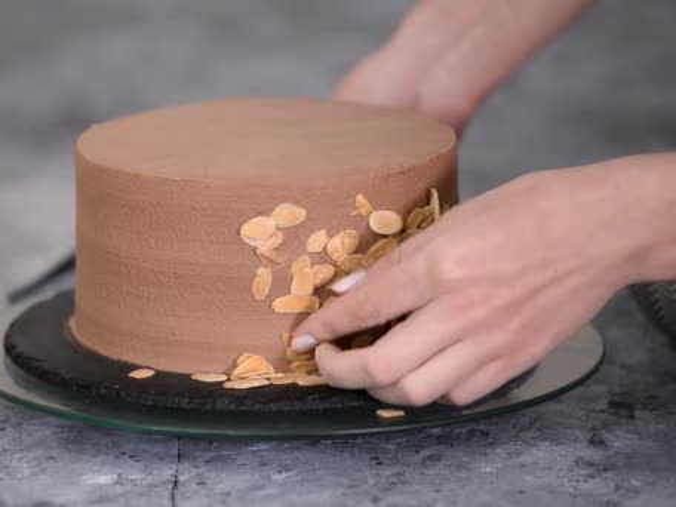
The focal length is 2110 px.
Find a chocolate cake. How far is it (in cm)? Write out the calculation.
Position in the image: (239, 220)
Edge pixels: (76, 288), (452, 134)
Size in pixels = sqrt((452 - 76)^2 + (288 - 134)^2) = 406 px
Physical size ≈ 19.2 cm
Distance = focal length * physical size / size in pixels = 2110 * 19.2 / 406 = 99.8 cm
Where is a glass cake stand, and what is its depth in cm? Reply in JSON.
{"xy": [261, 420], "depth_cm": 95.0}
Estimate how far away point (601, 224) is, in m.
0.931
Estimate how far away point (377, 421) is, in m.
0.946
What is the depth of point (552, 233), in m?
0.925
